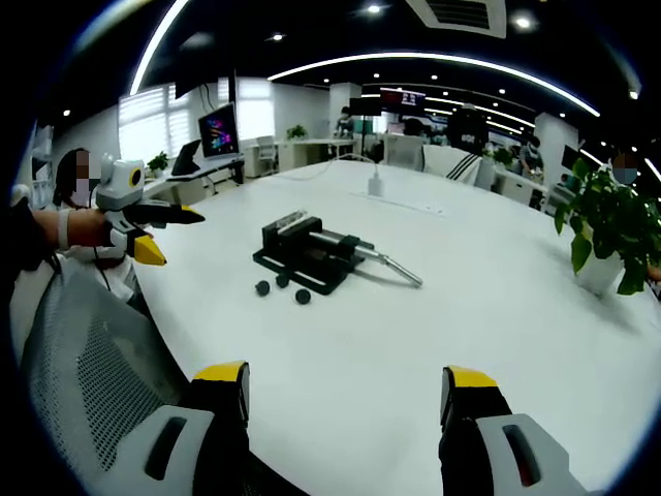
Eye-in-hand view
- Can you tell how far the spot at (169, 285) is from the camera?
a. 27.1 centimetres b. 38.8 centimetres c. 18.9 centimetres d. 13.1 centimetres
- a
- what is distance of the stoppers at (281, 282) to the camera
a. 14.5 centimetres b. 51.6 centimetres c. 27.3 centimetres
- c
- Work out how far the spot at (169, 285) is from the stoppers at (281, 282).
a. 11.2 centimetres b. 19.6 centimetres
- b
- Judge whether the spot at (290, 444) lies more than 20 centimetres away from the camera.
a. No b. Yes
- a
- Okay, the spot at (329, 114) versus the spot at (189, 410): which one's closer to the camera?
a. the spot at (189, 410) b. the spot at (329, 114)
- a
- What distance is the spot at (233, 329) from the camera at?
a. 21.5 centimetres b. 42.2 centimetres c. 162.3 centimetres d. 82.7 centimetres
- a
- Guess how far the spot at (394, 370) is from the lens.
a. 36.3 centimetres b. 8.7 centimetres c. 17.8 centimetres d. 74.3 centimetres
- c
- Range to the spot at (276, 362)?
a. 9.0 centimetres b. 4.4 centimetres c. 2.1 centimetres d. 18.5 centimetres
- d
